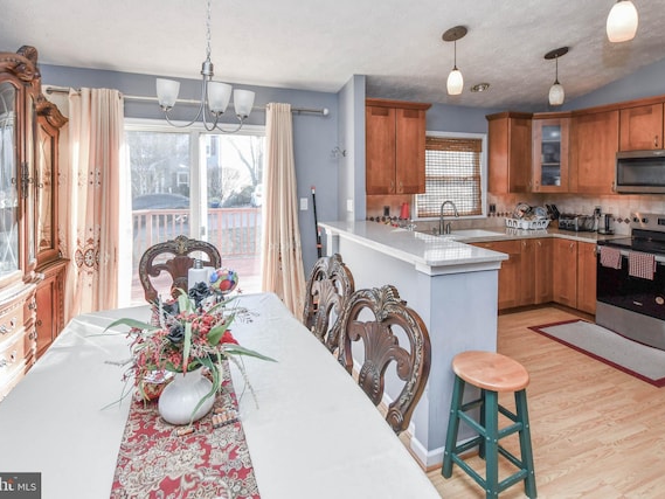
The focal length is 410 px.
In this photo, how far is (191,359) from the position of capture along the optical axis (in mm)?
1093

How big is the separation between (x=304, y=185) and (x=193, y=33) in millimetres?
1635

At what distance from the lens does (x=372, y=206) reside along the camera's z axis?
4.54m

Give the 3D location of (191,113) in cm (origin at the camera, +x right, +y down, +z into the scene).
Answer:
(-127, -122, 372)

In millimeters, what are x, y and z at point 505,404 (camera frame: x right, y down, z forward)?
(1120, 1006, 2677)

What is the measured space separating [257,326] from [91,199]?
2276 mm

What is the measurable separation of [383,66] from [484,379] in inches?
111

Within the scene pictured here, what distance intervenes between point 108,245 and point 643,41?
4.92 m

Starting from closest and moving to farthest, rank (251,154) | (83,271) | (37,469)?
(37,469)
(83,271)
(251,154)

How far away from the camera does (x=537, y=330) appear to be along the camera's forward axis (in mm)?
4061

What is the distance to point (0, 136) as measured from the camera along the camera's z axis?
223 cm

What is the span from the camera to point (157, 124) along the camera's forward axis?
3.61m

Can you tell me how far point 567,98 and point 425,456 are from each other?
4.65 metres

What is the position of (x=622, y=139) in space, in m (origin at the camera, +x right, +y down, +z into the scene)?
(2.88, -1.09, 4.10)

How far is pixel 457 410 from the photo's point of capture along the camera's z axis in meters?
1.97

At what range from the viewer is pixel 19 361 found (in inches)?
96.8

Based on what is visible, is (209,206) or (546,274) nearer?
(209,206)

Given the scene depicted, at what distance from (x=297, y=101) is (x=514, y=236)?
2.67 meters

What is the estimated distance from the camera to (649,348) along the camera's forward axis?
357 cm

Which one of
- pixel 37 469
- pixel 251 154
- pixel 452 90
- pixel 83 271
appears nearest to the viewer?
pixel 37 469

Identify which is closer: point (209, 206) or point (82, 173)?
point (82, 173)

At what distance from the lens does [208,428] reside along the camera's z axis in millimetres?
1098

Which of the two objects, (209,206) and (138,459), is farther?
(209,206)
